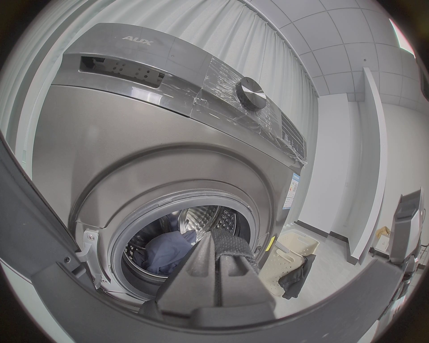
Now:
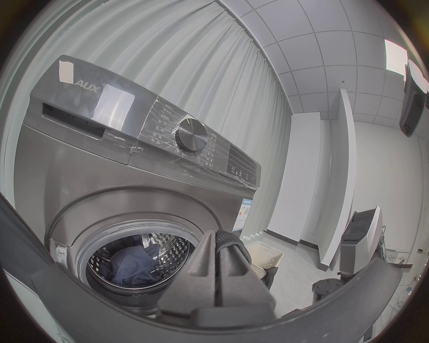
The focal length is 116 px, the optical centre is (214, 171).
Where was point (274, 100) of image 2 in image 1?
[299, 82]
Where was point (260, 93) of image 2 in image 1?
[285, 75]
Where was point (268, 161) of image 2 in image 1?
hidden
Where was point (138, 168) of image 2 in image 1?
[201, 122]
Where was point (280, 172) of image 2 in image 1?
[311, 159]
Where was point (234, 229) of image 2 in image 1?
[284, 207]
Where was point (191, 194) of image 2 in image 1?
[252, 159]
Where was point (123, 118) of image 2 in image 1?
[183, 68]
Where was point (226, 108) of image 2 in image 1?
hidden
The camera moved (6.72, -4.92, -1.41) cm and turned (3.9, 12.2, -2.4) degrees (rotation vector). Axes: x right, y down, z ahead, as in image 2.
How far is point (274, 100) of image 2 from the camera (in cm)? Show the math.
Same point in image 1: (299, 82)
Lens distortion: too large to triangulate
Depth by eye ~ 160.6 cm
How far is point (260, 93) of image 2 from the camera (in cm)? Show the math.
Same point in image 1: (285, 75)
Lens distortion: too large to triangulate
Depth by eye ~ 130.5 cm
